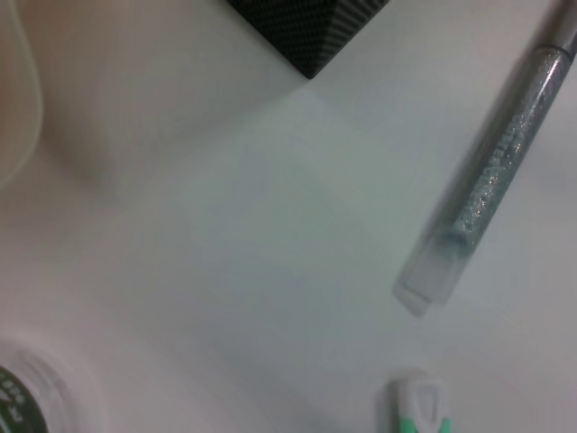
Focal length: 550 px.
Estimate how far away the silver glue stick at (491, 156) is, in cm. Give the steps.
Actual size ≈ 1.7 cm
Opposite edges: (474, 146), (516, 170)
Size in the image = √((516 - 474)² + (170 - 146)²) = 48 px
Depth = focal length · actual size / size in the image = 550 · 1.7 / 48 = 19.5 cm
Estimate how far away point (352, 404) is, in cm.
18.7
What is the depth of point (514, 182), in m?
0.201
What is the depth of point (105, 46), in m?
0.197
